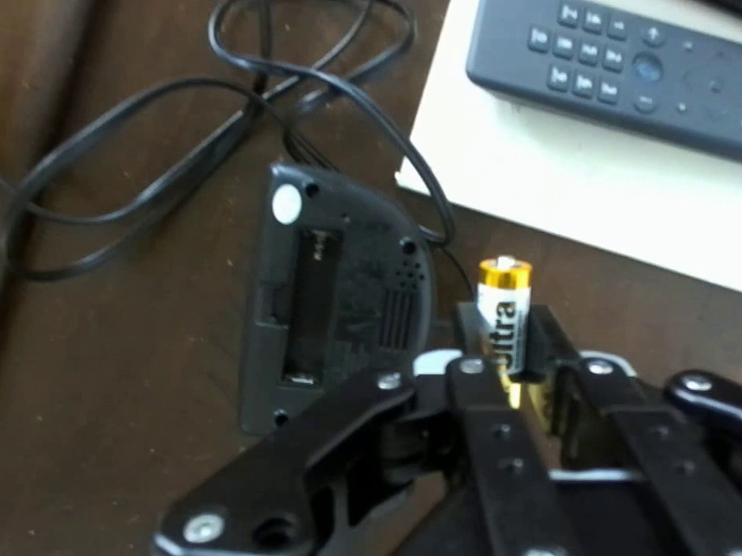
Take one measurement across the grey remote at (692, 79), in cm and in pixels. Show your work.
True size: about 4.3 cm
Opposite edges: (674, 142), (705, 35)
Size in pixels = sqrt((705 - 674)^2 + (142 - 35)^2) = 111 px
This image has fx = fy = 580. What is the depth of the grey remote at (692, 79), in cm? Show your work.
Distance = focal length * true size / size in pixels = 580 * 4.3 / 111 = 22.5 cm
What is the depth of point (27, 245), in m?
0.248
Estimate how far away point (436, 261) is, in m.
0.250
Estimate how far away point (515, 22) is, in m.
0.211
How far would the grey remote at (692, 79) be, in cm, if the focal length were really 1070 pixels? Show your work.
Distance = focal length * true size / size in pixels = 1070 * 4.3 / 111 = 41.5 cm
